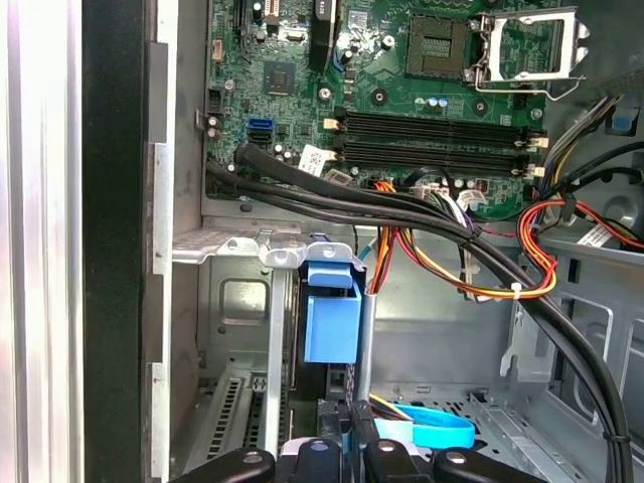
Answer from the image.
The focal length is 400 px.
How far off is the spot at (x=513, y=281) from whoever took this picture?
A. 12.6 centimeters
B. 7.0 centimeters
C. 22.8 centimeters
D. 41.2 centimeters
C

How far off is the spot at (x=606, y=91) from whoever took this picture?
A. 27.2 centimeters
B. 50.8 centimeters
A

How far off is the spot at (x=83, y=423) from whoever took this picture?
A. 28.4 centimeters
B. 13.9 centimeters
B

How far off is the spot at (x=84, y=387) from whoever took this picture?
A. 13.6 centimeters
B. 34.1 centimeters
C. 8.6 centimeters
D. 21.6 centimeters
A

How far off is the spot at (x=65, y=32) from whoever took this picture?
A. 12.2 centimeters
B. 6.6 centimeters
A

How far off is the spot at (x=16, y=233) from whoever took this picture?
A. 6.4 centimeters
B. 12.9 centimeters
B

